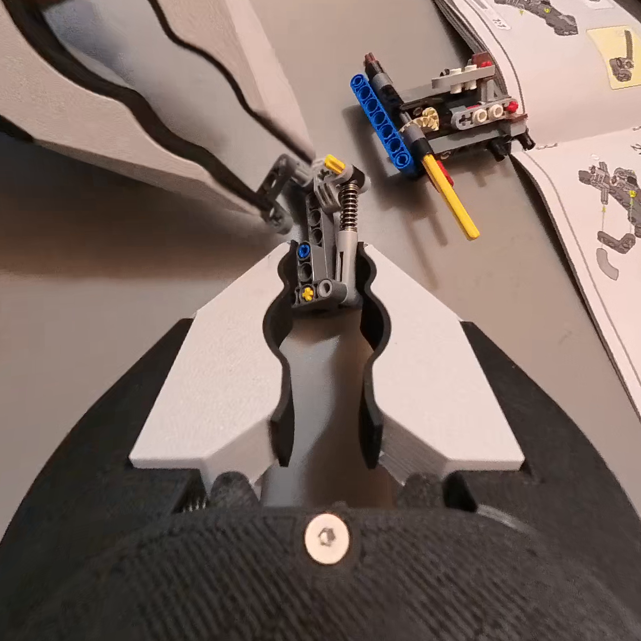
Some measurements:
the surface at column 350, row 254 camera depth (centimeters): 13.0
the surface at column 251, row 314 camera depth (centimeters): 9.5
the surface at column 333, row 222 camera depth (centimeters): 14.4
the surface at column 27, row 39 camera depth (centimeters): 8.1
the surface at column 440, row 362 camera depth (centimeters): 8.3
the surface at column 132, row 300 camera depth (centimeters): 14.5
